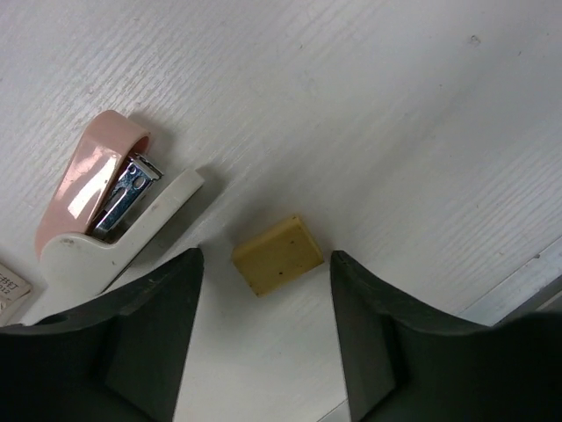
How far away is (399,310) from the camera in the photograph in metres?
0.082

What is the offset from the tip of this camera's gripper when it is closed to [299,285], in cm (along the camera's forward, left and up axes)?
(0.6, -1.6, -1.4)

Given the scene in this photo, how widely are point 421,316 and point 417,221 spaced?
0.258 ft

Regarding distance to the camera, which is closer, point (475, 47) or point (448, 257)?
point (475, 47)

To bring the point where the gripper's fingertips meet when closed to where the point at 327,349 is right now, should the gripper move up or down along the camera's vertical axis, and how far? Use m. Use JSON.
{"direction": "down", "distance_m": 0.047}

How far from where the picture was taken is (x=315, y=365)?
16.8 cm

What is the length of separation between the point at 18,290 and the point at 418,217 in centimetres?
17.6

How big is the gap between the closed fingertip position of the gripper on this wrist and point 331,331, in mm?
51

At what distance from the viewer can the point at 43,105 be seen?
130 mm

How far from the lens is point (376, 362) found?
0.078m

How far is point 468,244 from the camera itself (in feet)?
0.497

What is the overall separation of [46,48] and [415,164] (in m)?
0.148

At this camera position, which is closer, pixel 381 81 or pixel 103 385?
pixel 103 385

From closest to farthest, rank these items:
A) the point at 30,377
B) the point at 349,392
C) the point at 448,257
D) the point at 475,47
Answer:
1. the point at 30,377
2. the point at 349,392
3. the point at 475,47
4. the point at 448,257

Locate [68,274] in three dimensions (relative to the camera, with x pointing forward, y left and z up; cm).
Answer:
(12.3, 7.6, -2.1)

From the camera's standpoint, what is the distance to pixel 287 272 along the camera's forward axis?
0.144 metres

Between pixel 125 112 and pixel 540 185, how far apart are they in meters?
0.173

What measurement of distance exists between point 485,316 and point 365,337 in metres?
0.110

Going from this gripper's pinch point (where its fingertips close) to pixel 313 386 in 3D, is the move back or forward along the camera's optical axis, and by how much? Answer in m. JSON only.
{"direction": "forward", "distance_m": 0.023}

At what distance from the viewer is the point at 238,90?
13.0 cm

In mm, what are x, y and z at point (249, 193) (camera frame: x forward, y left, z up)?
(142, 11, 9)

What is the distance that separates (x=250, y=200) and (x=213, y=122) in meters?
0.034

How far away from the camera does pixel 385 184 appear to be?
0.142m

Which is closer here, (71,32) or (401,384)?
(401,384)

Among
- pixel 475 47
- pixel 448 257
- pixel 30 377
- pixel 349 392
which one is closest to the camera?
pixel 30 377

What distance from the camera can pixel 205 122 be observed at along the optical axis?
0.133 metres

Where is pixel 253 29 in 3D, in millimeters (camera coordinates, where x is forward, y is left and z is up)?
(124, 9, 68)
